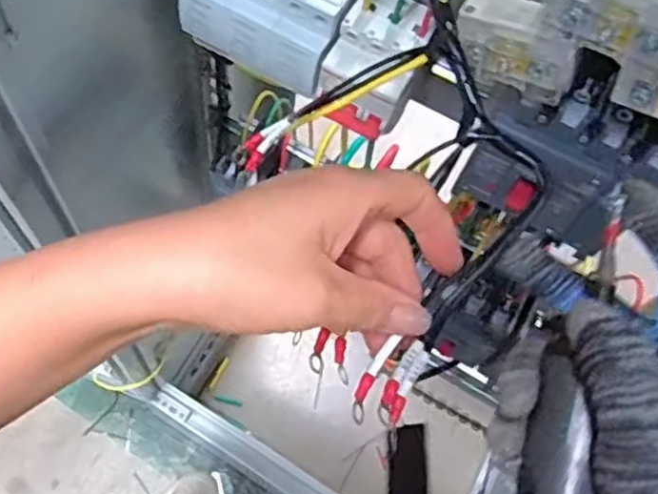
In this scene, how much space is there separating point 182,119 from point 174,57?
0.267 feet

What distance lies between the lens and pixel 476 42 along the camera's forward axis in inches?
14.63

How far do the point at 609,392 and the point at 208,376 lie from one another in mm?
1121

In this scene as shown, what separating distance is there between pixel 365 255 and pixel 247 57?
21.8cm

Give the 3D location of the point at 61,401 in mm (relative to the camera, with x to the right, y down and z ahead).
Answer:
(-485, 279, 1258)

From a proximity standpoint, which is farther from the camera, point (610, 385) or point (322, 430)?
point (322, 430)

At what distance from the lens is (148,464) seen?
1235mm

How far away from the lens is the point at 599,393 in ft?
0.892

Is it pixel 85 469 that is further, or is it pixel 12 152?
pixel 85 469

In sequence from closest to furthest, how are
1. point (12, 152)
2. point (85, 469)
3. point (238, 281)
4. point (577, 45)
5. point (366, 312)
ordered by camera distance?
point (238, 281) < point (366, 312) < point (577, 45) < point (12, 152) < point (85, 469)

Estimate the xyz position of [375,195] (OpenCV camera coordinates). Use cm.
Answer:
(1.9, -2.2, 29.3)

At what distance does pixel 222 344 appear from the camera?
4.445 ft

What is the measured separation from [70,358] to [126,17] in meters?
0.346

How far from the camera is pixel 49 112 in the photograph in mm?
505

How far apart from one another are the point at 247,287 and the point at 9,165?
27.0 centimetres

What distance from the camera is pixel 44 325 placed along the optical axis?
254 millimetres

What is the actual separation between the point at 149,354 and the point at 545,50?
2.724 ft

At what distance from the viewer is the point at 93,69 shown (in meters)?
0.528

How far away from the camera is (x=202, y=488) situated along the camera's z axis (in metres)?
1.224

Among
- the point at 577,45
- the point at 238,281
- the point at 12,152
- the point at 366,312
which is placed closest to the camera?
the point at 238,281

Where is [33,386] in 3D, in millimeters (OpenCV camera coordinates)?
(-118, 56, 276)

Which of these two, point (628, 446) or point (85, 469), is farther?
point (85, 469)

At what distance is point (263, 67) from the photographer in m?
0.479
